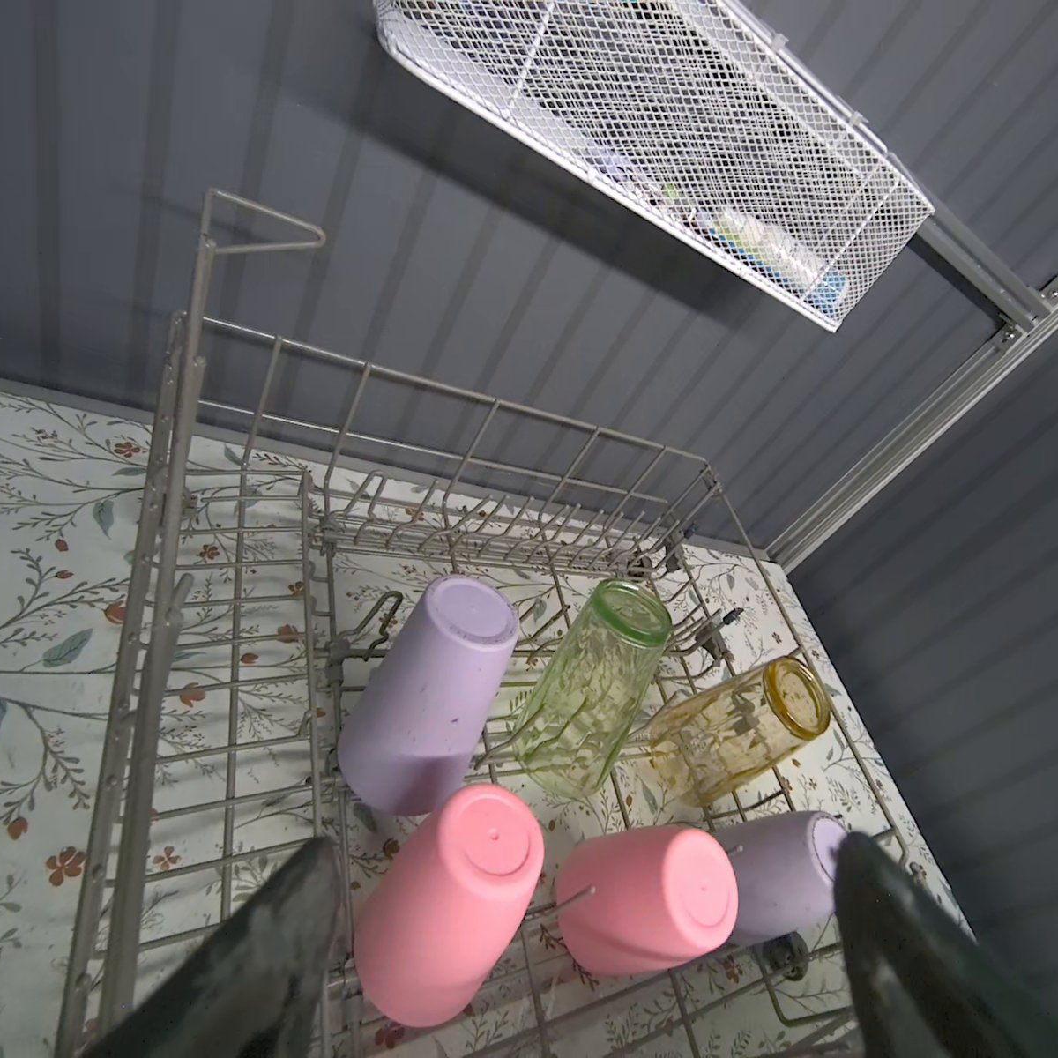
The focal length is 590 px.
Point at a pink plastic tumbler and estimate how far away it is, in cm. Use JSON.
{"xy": [447, 905], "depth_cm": 28.1}
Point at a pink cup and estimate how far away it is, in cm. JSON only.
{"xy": [659, 916], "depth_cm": 33.5}
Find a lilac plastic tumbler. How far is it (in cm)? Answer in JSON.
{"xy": [418, 718], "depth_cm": 34.1}
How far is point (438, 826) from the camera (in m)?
0.29
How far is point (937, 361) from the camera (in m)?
0.77
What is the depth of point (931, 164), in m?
0.56
